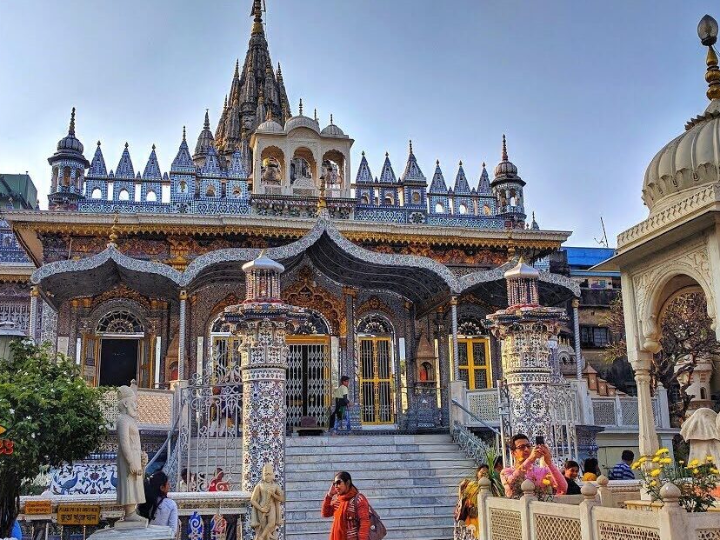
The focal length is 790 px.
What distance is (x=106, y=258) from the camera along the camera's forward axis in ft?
51.9

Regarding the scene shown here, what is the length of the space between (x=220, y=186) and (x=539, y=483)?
44.2ft

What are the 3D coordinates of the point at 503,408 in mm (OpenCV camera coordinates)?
(2203, 2130, 12144)

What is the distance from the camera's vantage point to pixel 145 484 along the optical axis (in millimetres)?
7606

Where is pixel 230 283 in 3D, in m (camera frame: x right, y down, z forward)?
(-3.14, 0.31, 19.03)

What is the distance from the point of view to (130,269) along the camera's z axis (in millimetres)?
16156

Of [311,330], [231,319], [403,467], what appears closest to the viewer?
[231,319]

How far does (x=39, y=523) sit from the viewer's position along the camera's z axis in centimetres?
842

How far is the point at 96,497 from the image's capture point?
8.52m

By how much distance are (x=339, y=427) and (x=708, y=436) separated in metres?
11.6

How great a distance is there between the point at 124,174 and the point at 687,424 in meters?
15.2

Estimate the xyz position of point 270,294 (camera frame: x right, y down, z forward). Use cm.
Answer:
(-125, 34, 1102)

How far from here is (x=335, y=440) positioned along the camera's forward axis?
1409cm

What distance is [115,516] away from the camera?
8264mm

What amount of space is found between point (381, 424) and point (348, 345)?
204 cm

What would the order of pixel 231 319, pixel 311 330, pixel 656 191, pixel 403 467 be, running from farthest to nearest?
pixel 311 330, pixel 403 467, pixel 231 319, pixel 656 191

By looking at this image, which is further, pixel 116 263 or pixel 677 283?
pixel 116 263

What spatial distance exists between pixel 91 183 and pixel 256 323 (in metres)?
9.80

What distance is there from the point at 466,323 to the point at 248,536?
11.8 m

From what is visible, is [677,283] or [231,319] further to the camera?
[231,319]

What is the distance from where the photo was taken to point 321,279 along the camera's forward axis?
63.5ft

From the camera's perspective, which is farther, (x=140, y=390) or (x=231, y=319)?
(x=140, y=390)

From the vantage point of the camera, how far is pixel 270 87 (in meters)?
31.8
